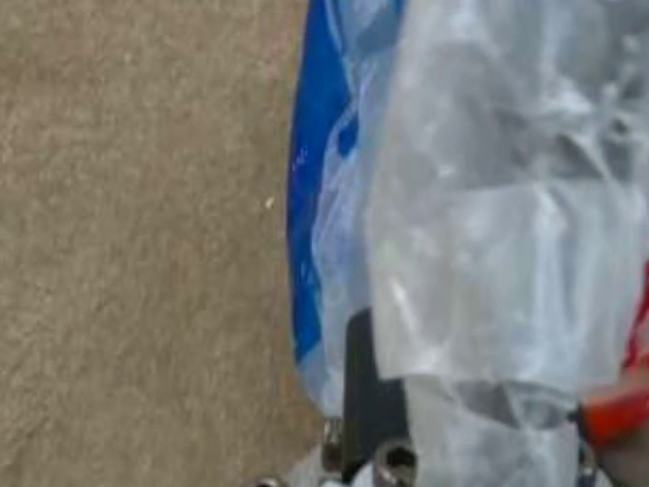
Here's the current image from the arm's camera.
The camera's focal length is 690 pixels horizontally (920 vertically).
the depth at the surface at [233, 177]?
Depth: 38.7 centimetres.
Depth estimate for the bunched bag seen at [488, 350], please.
It's roughly 9.0 centimetres from the lens.
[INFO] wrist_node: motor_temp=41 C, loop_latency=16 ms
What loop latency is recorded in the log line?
16 ms
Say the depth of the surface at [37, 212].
Depth: 35.9 centimetres.
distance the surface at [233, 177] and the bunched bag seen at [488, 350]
Looks like 30.8 centimetres.
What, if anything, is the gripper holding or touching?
The gripper appears to be touching a clear, crinkled piece of plastic.
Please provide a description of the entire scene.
Crinkled, translucent plastic fills much of the right side of the view, with a shiny blue and clear plastic item beside it. Dark and metallic parts are visible along the bottom, and some red and orange shows at the right edge. The left side is a plain, speckled brown surface.
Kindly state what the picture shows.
The picture shows clear and blue plastic packaging close to the camera, with dark and metallic hardware below it and a speckled brown surface behind.
